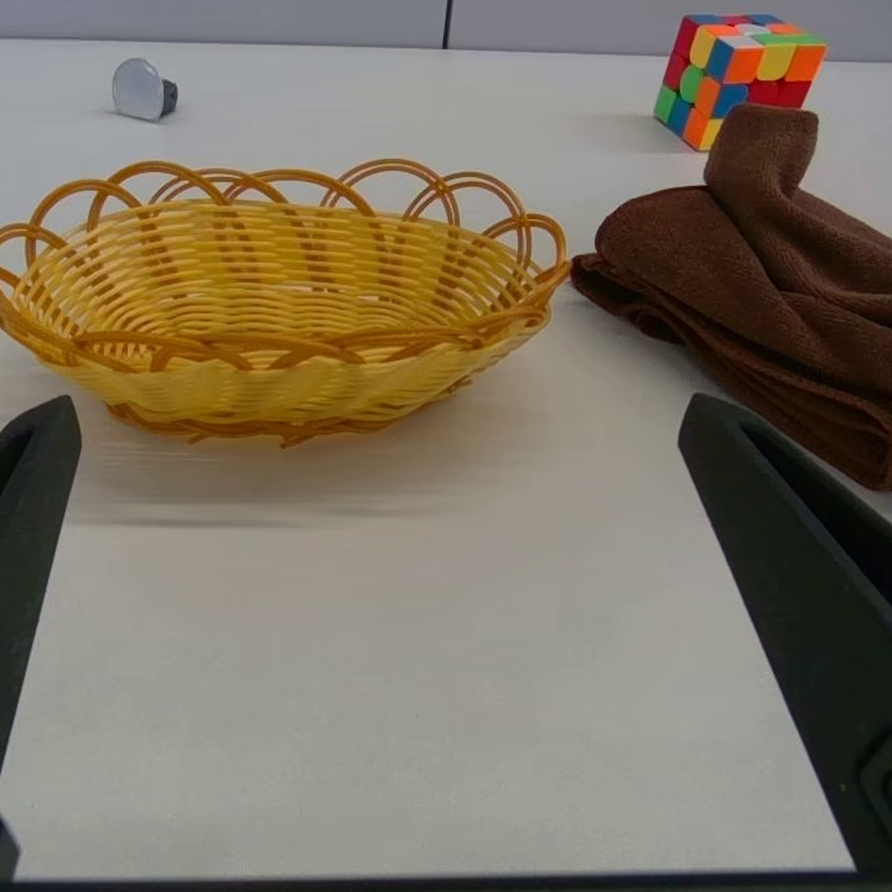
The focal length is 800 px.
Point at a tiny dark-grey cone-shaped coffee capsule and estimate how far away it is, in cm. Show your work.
Pixel: (145, 94)
Opposite edges: (112, 89), (177, 89)
Size in the image = 177 - 112 = 65 px
Physical size ≈ 3.8 cm
Depth = focal length × physical size / size in the image = 800 × 3.8 / 65 = 46.8 cm
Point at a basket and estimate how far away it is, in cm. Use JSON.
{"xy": [254, 314], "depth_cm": 29.6}
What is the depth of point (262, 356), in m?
0.23
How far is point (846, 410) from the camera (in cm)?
24.9
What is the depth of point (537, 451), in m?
0.26
